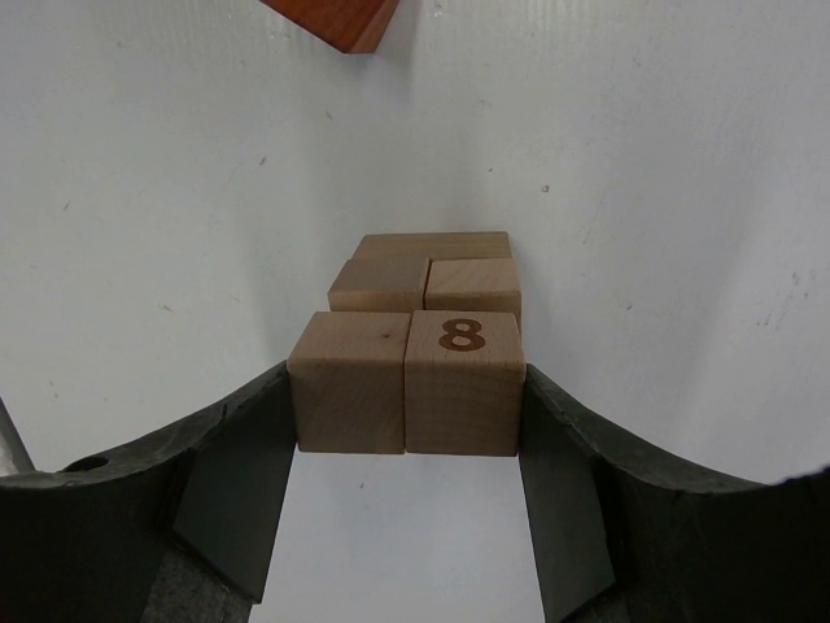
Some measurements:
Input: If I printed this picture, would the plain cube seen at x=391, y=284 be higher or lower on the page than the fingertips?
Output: Higher.
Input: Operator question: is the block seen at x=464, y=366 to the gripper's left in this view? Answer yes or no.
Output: No.
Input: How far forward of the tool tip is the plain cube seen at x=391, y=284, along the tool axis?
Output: 28 mm.
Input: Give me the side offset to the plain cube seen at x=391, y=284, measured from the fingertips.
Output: 6 mm left.
